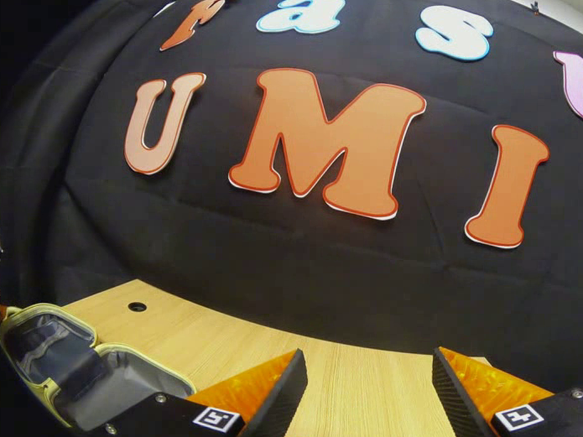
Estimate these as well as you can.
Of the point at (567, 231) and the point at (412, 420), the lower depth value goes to the point at (412, 420).
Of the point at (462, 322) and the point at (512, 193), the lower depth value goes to the point at (512, 193).
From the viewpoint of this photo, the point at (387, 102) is 48.3 centimeters away.
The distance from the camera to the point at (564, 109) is 35.9 centimeters.
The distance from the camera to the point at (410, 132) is 47.9 centimeters.
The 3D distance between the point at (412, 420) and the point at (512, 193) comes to 58.9 centimeters.
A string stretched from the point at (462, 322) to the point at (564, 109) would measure 71.0 centimeters.
